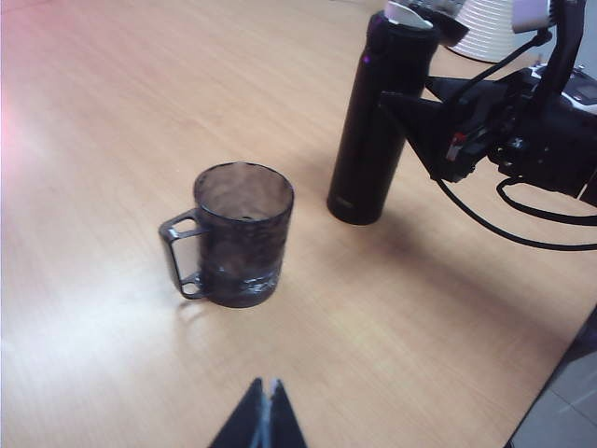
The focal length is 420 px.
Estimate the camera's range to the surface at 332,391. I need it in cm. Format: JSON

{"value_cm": 31.1}

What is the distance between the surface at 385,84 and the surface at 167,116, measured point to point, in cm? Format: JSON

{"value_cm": 33.9}

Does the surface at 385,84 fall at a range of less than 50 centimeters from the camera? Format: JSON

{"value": true}

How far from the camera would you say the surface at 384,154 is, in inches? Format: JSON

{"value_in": 16.2}

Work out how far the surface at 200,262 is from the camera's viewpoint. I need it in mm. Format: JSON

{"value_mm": 337}

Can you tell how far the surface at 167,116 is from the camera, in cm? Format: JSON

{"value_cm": 58.1}

